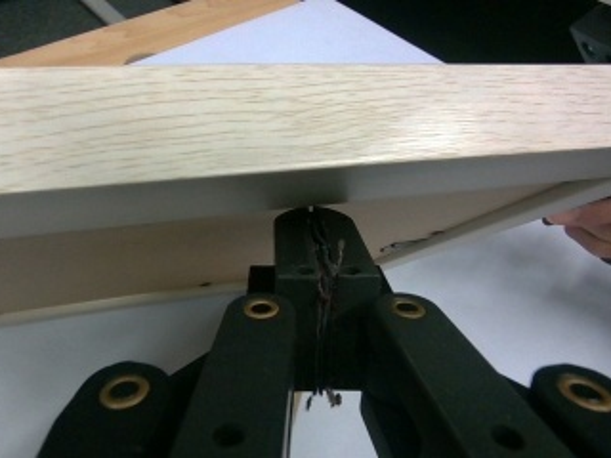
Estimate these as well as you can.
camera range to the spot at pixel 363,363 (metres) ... 0.084
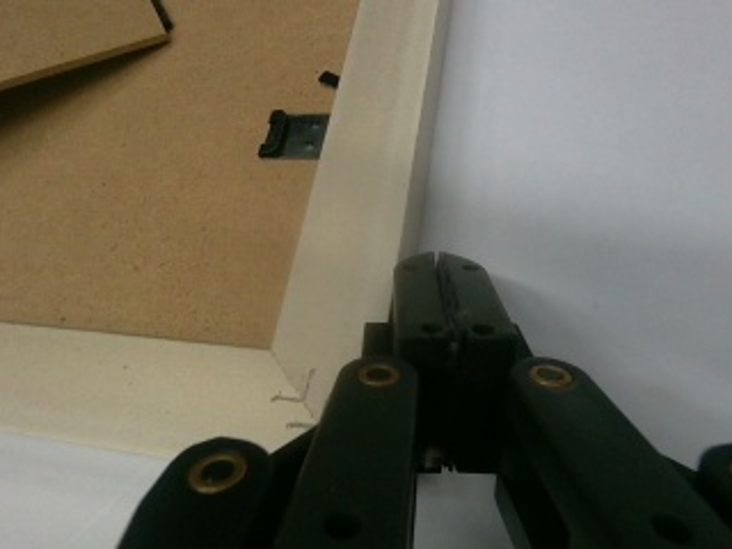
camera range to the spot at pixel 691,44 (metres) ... 0.155
